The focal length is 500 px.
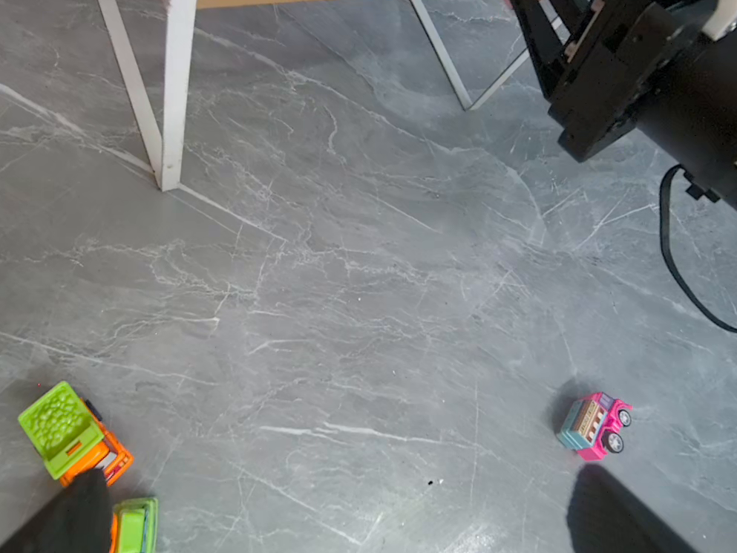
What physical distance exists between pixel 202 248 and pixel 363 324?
0.120 metres

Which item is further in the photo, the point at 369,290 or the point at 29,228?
the point at 369,290

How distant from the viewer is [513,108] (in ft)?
1.591

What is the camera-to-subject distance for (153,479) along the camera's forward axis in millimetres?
282

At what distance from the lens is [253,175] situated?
1.158ft

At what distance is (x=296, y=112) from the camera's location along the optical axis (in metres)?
0.382

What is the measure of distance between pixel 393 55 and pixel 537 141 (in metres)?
0.163

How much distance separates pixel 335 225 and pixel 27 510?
23.3 centimetres

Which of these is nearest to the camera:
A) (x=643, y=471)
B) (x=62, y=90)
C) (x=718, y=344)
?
(x=62, y=90)

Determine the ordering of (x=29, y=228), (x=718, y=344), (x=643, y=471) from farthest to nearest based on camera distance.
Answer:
(x=718, y=344) > (x=643, y=471) > (x=29, y=228)

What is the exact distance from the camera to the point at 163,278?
309 mm

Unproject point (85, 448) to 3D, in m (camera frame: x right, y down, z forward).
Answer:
(-0.134, 0.074, 0.241)

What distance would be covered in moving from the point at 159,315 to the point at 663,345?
0.426 meters

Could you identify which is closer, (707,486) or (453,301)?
(453,301)

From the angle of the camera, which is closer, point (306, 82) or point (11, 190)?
point (11, 190)

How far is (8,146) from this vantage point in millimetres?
291

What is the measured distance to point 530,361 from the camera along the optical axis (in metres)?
0.406

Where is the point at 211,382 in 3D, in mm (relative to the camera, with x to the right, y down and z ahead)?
(-95, 58, 306)

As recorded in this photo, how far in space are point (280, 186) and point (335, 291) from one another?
0.268 feet

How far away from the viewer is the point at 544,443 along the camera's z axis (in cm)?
39.0

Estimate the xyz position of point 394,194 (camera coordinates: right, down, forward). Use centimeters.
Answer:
(1.9, -6.3, 39.8)

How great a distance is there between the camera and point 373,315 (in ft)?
1.186

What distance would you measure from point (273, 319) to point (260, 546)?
11.9cm
